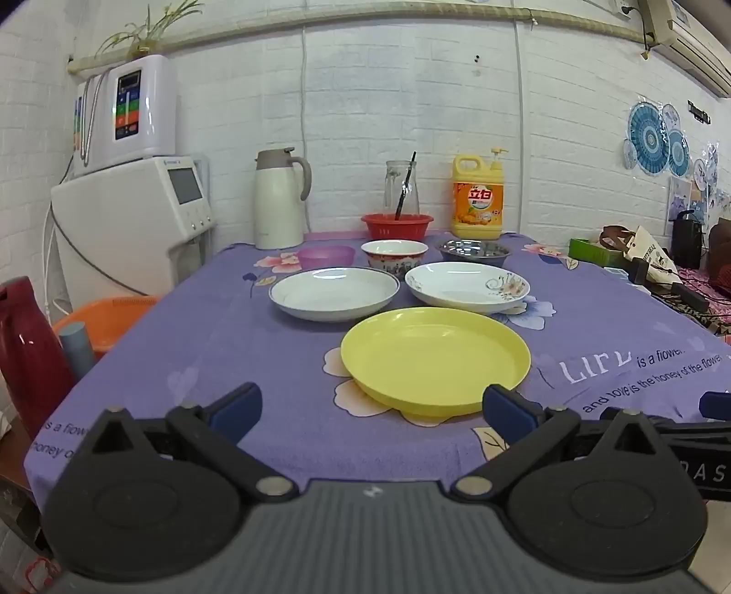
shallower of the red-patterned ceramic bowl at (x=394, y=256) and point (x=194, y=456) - Point (x=194, y=456)
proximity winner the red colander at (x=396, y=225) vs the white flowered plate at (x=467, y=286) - The white flowered plate
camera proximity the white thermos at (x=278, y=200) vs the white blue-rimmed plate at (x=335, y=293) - The white blue-rimmed plate
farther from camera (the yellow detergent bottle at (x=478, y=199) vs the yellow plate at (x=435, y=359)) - The yellow detergent bottle
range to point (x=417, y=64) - 31.5 inches
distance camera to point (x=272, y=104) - 31.5 inches
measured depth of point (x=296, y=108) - 32.0 inches
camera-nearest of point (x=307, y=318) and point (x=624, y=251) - Point (x=307, y=318)
